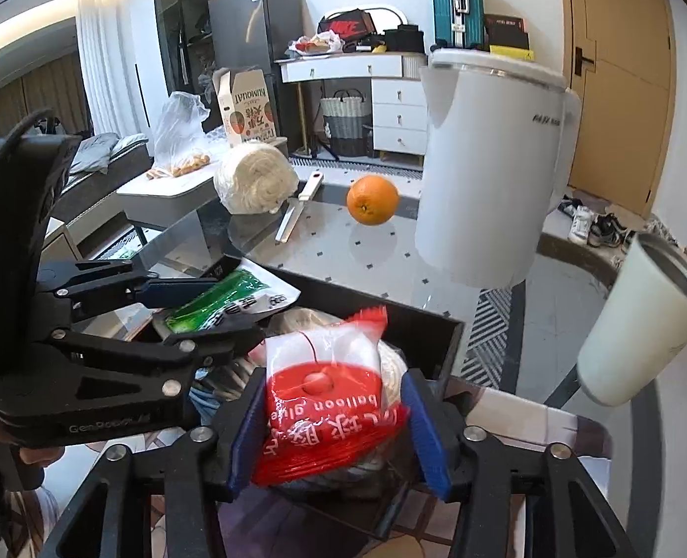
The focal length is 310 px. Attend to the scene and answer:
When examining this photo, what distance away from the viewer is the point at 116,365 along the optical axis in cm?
9.5

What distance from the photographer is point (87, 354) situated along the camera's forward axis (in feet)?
0.288

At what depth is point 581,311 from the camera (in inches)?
10.09

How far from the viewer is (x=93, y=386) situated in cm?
7.7

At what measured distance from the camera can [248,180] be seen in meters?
0.407

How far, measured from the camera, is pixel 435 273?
314mm

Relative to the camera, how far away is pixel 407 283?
30.2 cm

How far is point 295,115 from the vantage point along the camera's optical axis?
207.3 centimetres

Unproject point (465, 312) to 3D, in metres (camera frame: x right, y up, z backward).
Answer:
(0.113, -0.030, -0.266)

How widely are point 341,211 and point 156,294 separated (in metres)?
0.309

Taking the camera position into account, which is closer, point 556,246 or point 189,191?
point 556,246

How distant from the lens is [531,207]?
0.236 meters

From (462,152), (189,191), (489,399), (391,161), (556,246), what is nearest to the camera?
(489,399)

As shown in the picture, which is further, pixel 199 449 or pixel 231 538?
pixel 231 538

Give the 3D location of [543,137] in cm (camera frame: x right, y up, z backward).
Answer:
(16.3, 12.0, -19.1)

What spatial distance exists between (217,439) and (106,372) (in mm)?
57

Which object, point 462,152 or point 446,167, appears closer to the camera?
point 462,152

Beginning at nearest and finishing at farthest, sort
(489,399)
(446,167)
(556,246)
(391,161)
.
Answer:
(489,399), (446,167), (556,246), (391,161)

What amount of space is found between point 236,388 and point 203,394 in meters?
0.024

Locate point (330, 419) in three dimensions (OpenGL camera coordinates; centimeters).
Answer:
(-0.4, -4.6, -9.2)

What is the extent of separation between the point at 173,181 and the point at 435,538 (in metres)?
1.159

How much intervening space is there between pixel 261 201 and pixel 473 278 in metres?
0.303

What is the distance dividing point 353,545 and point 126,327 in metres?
0.300
